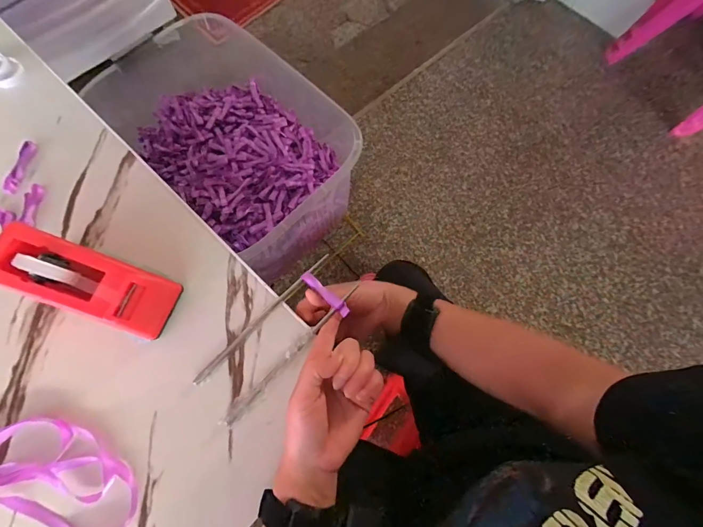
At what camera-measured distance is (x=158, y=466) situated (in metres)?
0.314

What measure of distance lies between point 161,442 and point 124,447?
0.033 m

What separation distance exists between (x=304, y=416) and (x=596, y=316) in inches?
43.26

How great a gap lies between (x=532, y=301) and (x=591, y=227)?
360 millimetres

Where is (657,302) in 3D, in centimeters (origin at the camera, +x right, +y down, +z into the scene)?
(92.7, 11.7, 102.5)

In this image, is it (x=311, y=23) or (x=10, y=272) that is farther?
(x=311, y=23)

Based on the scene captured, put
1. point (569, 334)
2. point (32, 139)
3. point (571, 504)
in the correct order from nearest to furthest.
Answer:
point (571, 504), point (32, 139), point (569, 334)

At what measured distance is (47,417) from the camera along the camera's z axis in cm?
32.4

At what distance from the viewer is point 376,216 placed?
1.194 metres

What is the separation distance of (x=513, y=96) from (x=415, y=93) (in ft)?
1.244

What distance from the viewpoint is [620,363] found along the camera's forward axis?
998 mm

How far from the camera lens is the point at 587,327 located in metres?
1.030

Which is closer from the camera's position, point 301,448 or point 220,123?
point 301,448

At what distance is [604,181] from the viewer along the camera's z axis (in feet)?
3.894

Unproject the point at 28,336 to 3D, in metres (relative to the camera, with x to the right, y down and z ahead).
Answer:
(-0.334, 0.075, 0.350)

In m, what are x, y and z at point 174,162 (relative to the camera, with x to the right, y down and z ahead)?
(-0.344, -0.198, 0.660)

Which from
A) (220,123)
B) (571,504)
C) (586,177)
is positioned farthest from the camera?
(586,177)

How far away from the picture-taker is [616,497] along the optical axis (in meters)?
0.170

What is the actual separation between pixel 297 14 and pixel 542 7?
1.048 meters

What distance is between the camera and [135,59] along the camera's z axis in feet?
2.158

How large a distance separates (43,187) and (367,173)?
0.965 meters

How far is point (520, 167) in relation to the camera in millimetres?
1240

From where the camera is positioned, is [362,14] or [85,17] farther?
[362,14]
